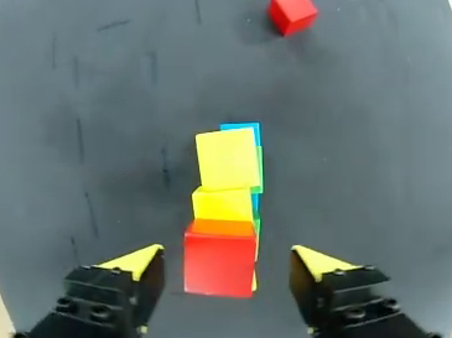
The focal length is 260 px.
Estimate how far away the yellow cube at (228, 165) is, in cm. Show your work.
True span ≈ 3.0 cm
Edges: (224, 131), (231, 189)
Span in the image = √((231 - 224)² + (189 - 131)²) = 58 px
Distance = focal length · true span / span in the image = 260 · 3.0 / 58 = 13.4 cm
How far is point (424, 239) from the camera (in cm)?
21.6
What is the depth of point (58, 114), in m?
0.226
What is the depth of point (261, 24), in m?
0.221
